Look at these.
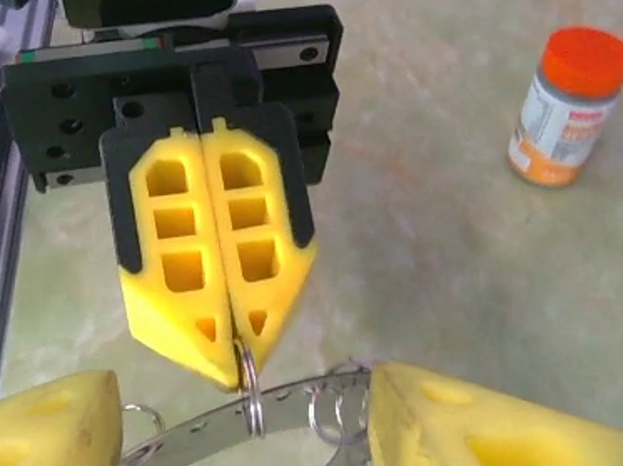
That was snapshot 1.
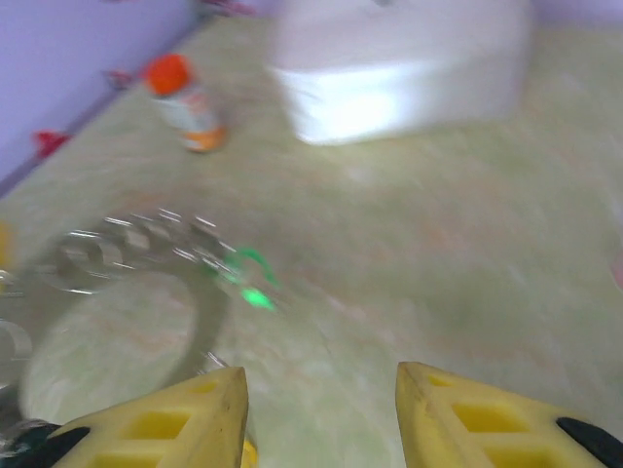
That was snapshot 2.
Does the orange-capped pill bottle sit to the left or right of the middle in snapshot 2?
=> Left
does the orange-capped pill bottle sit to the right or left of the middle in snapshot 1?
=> Right
